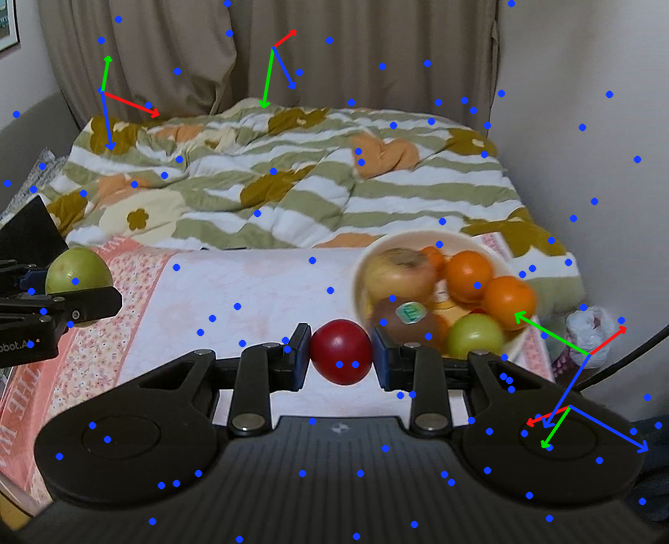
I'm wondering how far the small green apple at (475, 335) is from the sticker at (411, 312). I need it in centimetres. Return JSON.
{"value_cm": 6.0}

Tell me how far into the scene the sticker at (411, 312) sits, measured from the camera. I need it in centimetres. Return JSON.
{"value_cm": 24.8}

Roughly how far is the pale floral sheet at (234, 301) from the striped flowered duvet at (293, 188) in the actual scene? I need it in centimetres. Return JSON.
{"value_cm": 43.2}

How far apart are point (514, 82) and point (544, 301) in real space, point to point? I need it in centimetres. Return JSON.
{"value_cm": 89.4}

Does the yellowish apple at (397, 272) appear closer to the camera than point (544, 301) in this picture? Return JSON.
{"value": true}

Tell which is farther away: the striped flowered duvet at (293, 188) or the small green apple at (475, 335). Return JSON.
{"value": "striped flowered duvet"}

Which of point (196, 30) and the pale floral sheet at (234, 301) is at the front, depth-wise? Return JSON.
{"value": "pale floral sheet at (234, 301)"}

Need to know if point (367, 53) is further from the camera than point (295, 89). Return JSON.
{"value": false}

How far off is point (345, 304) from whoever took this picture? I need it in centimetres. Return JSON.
{"value_cm": 34.0}

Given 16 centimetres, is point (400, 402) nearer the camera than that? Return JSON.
{"value": false}

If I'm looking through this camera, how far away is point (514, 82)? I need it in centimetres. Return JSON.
{"value_cm": 89.8}

